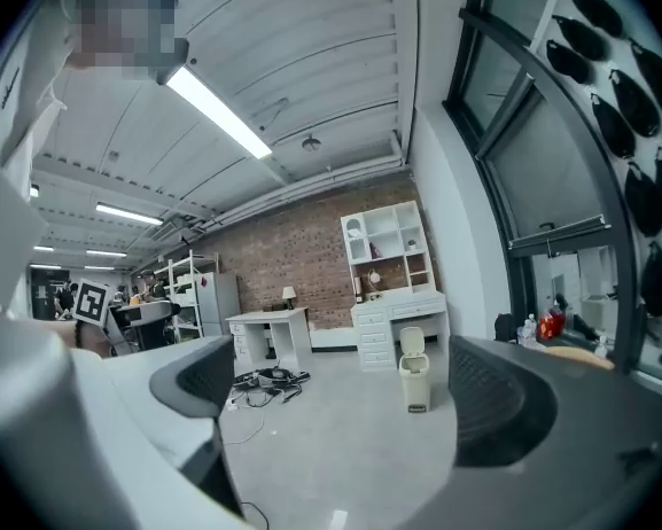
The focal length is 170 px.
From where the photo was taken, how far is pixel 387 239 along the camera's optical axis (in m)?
2.306

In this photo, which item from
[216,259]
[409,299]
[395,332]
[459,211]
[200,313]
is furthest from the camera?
[216,259]

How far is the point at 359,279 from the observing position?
7.458ft

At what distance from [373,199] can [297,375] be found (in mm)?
2620

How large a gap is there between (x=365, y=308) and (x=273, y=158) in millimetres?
2360

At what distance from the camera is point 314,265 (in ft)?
8.951

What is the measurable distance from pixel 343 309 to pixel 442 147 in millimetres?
2340

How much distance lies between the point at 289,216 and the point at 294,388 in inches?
99.09

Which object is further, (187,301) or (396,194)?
(187,301)

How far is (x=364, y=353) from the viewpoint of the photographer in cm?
181.5

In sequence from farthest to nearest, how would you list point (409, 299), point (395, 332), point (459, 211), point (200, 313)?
point (200, 313) → point (395, 332) → point (409, 299) → point (459, 211)

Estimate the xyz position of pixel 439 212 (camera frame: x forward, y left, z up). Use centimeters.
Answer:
(166.4, -119.9, 56.6)

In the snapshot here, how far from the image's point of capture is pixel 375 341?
1.779 metres

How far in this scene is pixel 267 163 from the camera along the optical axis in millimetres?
2068

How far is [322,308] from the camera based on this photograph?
2.676m

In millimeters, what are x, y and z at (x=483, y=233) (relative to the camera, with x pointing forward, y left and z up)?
(1069, -1187, 233)

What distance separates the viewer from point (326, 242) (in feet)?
8.775

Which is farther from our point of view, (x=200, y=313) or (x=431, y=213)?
(x=200, y=313)

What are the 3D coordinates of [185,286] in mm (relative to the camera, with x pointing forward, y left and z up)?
(2995, 3004, -470)

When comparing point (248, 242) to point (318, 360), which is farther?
point (248, 242)

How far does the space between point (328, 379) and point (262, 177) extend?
302.4 centimetres

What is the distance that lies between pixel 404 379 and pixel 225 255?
368.9 cm

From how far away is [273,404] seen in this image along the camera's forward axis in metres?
1.406
